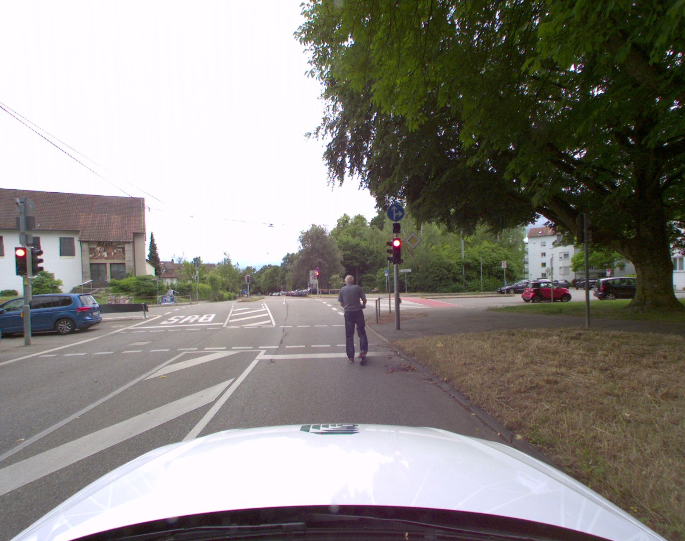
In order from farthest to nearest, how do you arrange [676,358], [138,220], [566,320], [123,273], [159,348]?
[138,220] → [123,273] → [566,320] → [159,348] → [676,358]

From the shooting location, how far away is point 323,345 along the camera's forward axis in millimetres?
9467

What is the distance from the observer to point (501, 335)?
8270mm

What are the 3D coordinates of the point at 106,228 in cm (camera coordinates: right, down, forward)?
(-2897, -505, 4231)

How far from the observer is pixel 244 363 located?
7099 millimetres

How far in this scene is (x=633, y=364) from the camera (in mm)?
4877

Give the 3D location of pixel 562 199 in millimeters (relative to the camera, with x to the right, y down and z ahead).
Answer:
(8542, -2684, 14535)

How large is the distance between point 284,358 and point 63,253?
5735cm

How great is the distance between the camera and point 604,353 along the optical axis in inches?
222

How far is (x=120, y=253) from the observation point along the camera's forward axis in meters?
41.8

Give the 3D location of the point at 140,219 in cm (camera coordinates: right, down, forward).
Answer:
(-2661, -653, 4584)

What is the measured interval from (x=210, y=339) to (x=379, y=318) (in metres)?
8.29

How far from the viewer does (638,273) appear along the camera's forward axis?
41.6 feet

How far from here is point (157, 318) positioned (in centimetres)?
1893

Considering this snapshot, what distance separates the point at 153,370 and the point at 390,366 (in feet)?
15.0

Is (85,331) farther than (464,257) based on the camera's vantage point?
No

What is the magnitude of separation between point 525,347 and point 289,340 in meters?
6.26

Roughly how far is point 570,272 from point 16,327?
77.1 meters

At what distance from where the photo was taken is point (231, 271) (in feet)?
204

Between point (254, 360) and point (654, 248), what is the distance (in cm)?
1337

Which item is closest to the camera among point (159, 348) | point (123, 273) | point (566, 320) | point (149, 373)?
point (149, 373)

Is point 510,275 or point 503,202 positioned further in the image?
point 510,275

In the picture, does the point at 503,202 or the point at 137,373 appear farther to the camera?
the point at 503,202
